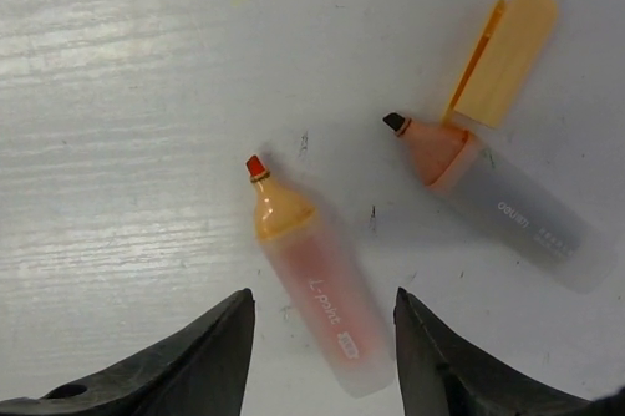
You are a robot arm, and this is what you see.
Which way, right or left in the camera view, would the yellow cap seen at <519, 26> need to slide to close the horizontal gap with the peach pen seen at <325, 288>?
1. left
2. right
1.
Switching this landscape shot to portrait by rotating it 90 degrees to the left, is the peach pen seen at <325, 288> below or above the yellow cap seen at <519, 26>?
1. below
2. above
1.
Scrolling through this picture from its lower end, which of the peach pen seen at <325, 288> or the yellow cap seen at <519, 26> do you come across first?
1. the yellow cap
2. the peach pen
2.
